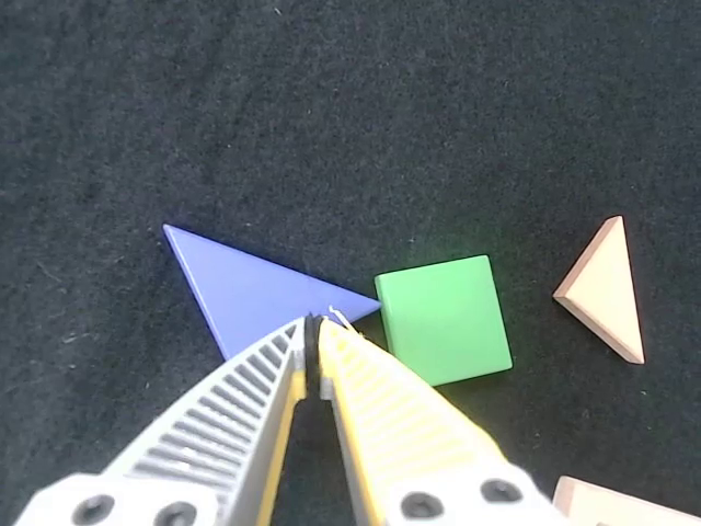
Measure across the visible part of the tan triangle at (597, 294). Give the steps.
Physical size ~ 2.5 cm
Edges: (557, 300), (633, 289)
Size in the image = sqrt((633 - 557)**2 + (300 - 289)**2) = 77 px
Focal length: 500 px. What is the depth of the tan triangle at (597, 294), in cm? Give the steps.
Depth = focal length * physical size / size in the image = 500 * 2.5 / 77 = 16.2 cm
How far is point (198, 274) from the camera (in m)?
0.139
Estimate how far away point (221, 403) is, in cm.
9.7
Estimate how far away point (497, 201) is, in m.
0.165
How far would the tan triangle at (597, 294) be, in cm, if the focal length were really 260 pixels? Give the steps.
Depth = focal length * physical size / size in the image = 260 * 2.5 / 77 = 8.4 cm
